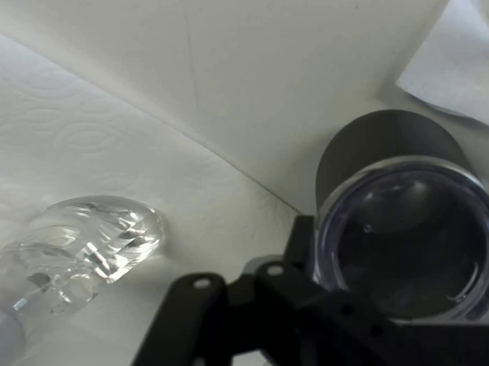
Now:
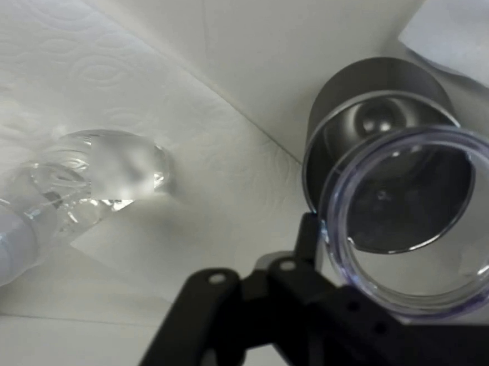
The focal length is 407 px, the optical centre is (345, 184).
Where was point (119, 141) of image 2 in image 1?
[110, 207]
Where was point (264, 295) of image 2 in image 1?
on the gripper
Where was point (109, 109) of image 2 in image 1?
[98, 175]
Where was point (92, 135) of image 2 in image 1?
[82, 204]
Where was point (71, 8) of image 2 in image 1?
[53, 77]
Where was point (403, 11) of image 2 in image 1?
[398, 56]
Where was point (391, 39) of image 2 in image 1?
[388, 84]
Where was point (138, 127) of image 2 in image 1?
[129, 191]
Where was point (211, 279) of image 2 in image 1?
on the gripper
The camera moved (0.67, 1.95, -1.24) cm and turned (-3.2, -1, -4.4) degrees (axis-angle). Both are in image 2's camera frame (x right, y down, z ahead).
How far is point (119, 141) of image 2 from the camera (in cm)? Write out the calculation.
In image 1: (110, 207)
Lens distortion: small
With the camera's turn undone = (110, 207) rotated by (3.2, 1, 4.4) degrees = (119, 167)
Parallax in y = 167 - 141 = 26 px
Pixels from centre = 167 - 184 = -17 px
Depth = (focal length * move down - pixels from centre * move ahead) / parallax = (407 * 1.95 - (-17) * (-1.24)) / 26 = (793.65 - 21.08) / 26 = 772.57 / 26 = 29.7 cm
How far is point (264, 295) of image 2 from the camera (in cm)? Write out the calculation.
In image 1: it moves with the camera, so can't triangulate
Depth ~ 11.3 cm
